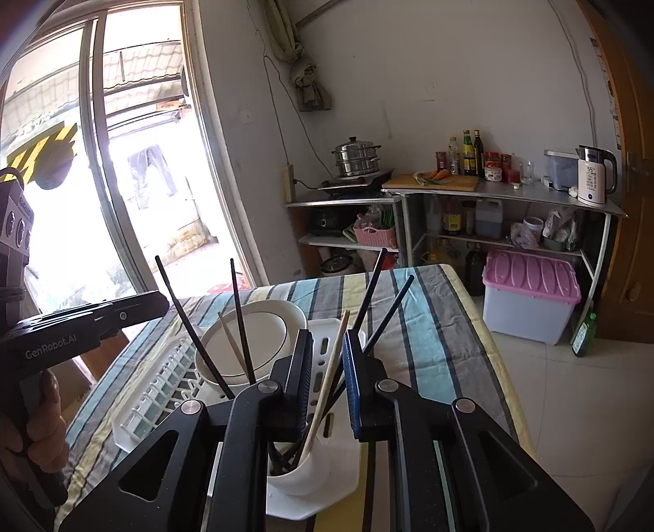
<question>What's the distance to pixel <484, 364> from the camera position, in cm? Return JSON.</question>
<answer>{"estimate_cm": 26.2}</answer>
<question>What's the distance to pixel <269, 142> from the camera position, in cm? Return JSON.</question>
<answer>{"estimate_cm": 132.7}</answer>
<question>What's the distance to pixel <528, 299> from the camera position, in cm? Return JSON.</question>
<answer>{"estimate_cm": 85.4}</answer>
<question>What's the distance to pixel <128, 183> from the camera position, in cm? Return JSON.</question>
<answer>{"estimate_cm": 199.9}</answer>
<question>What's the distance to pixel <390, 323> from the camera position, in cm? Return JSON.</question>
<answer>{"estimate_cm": 38.2}</answer>
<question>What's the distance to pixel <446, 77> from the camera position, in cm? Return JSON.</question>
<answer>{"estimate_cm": 96.1}</answer>
